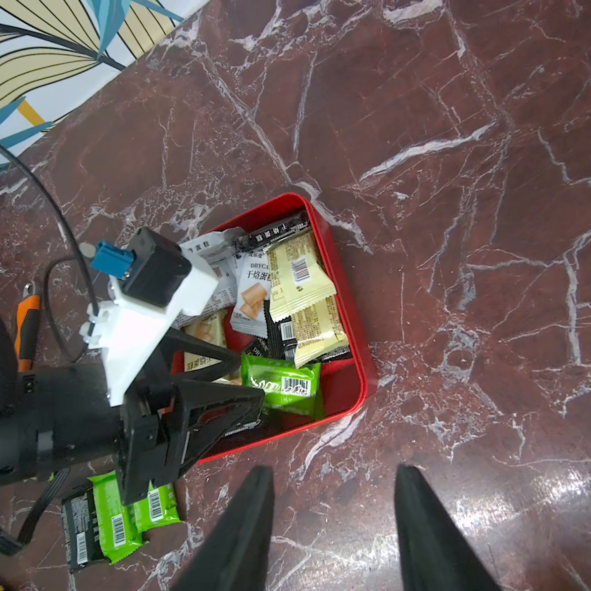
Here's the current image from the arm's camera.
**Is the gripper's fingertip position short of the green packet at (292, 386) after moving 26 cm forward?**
no

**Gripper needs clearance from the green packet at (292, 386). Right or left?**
right

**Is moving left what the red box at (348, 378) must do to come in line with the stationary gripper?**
yes

